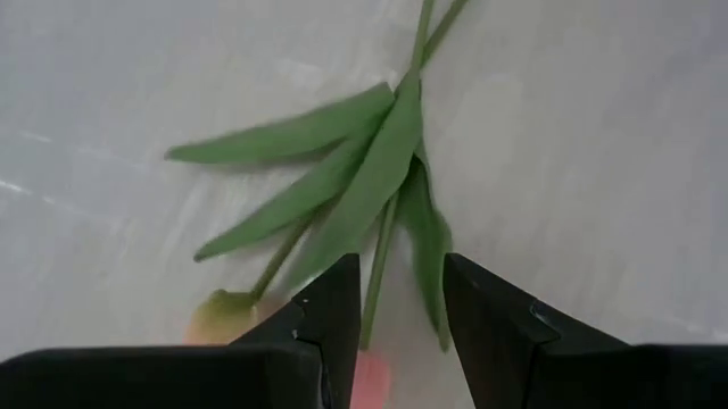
what correction lines the end effector up with the stem at pixel (390, 209)? horizontal and vertical 0.1 cm left, 0.3 cm up
Depth estimate for the stem at pixel (390, 209), please. 15.3 cm
